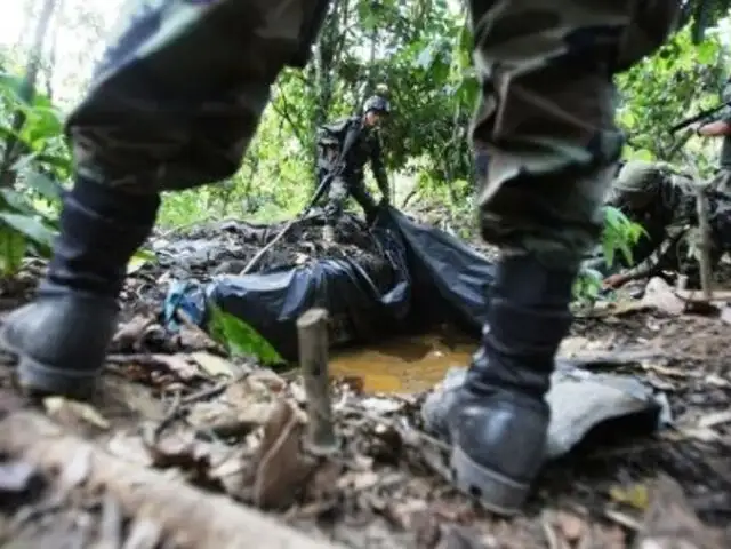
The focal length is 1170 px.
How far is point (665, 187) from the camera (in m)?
6.010
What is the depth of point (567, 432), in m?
3.006
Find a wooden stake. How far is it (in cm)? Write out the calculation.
Location: (701, 229)
Edge pixels: (684, 151), (709, 300)
Apparent size = √((709 - 684)² + (300 - 151)²) = 151 px
Actual size ≈ 63.0 cm
Distance = focal length × actual size / apparent size = 1170 × 63.0 / 151 = 488.1 cm
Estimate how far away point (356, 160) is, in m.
6.523
